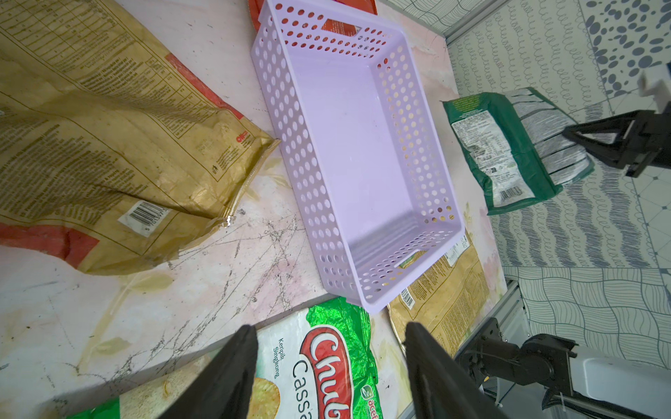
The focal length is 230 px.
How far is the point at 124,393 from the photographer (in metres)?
0.179

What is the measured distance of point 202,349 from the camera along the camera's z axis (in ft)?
0.730

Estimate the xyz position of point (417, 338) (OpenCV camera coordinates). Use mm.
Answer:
(31, 45, 85)

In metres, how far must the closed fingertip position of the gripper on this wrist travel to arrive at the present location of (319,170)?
0.181

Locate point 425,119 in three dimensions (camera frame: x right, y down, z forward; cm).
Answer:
(15.8, -13.4, 39.8)

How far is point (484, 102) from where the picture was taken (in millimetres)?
434

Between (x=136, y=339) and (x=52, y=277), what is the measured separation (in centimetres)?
7.4

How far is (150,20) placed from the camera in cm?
24.6

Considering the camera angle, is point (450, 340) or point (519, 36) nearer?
point (450, 340)

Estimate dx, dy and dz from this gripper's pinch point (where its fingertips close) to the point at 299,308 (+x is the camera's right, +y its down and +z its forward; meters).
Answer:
(-0.039, 0.070, 0.193)

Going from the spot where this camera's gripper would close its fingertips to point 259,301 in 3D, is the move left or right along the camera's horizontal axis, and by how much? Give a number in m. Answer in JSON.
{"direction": "left", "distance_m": 0.079}

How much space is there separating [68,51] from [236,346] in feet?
0.890

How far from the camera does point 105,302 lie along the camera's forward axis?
0.624ft

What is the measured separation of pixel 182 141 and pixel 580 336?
0.930 meters

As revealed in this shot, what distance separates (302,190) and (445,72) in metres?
0.614

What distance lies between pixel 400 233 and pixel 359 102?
9.06 inches

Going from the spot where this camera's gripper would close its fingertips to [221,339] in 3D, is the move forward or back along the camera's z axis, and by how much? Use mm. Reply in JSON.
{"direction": "forward", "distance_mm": 137}

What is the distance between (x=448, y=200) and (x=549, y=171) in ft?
0.570

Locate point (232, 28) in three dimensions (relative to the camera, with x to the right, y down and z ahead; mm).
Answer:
(-126, -209, 299)

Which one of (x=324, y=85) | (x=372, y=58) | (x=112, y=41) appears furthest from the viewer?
(x=372, y=58)

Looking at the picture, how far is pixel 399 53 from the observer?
405 millimetres

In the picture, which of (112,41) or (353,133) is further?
(353,133)

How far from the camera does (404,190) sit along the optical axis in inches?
17.72

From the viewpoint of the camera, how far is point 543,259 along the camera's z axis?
2.095 feet

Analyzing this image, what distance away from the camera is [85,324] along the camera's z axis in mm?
182

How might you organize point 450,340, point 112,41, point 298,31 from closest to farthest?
1. point 112,41
2. point 298,31
3. point 450,340

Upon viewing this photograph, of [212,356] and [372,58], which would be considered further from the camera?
[372,58]
